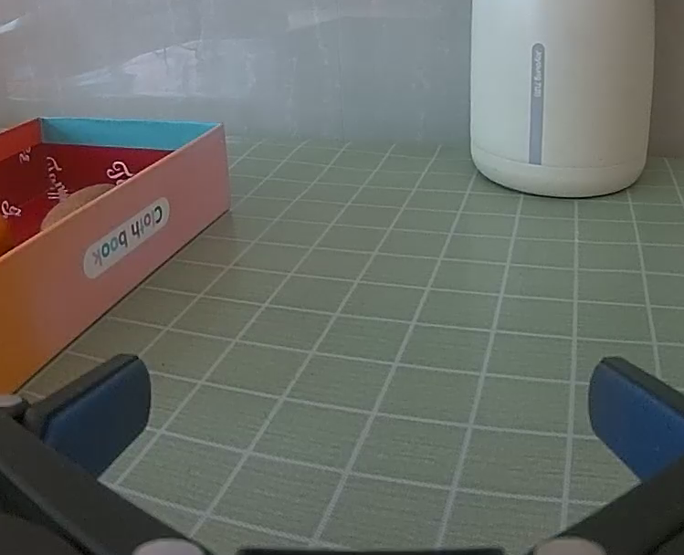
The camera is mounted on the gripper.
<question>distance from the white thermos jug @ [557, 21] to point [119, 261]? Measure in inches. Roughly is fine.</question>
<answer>Roughly 12in.</answer>
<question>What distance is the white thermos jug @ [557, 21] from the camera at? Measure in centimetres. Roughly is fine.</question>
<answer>39cm or so.</answer>
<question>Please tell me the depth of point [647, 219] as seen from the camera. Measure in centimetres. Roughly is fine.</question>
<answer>About 40cm from the camera.</answer>
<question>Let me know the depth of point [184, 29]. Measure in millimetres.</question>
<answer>That's 624mm.</answer>
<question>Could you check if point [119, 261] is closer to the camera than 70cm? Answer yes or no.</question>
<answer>Yes.</answer>
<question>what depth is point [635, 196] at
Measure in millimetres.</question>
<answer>Close to 434mm.</answer>
